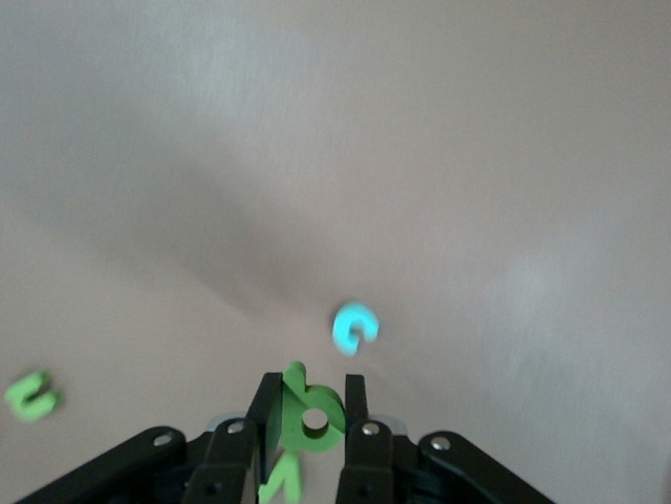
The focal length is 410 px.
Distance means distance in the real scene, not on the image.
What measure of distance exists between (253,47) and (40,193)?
14.6 centimetres

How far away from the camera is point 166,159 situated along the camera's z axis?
224 millimetres

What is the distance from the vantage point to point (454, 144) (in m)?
0.218

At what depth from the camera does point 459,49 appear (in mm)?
211

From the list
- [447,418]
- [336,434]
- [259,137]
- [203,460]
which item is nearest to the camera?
[203,460]

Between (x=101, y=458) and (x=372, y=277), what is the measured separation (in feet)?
0.504

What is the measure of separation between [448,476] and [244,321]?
161mm

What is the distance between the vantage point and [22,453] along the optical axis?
9.98 inches

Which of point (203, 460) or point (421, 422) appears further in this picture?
point (421, 422)

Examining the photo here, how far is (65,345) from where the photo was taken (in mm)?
242

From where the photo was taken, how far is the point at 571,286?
228 mm

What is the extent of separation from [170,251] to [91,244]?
0.046 metres

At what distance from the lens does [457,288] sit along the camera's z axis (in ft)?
0.754

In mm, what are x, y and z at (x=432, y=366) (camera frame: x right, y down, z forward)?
(55, 64, 237)

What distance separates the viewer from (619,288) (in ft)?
0.745

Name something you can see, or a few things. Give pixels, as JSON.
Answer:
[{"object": "green letter", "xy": [310, 417]}]

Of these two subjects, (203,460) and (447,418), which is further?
(447,418)

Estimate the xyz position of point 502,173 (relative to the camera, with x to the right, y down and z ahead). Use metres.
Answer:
(0.089, -0.045, 0.220)
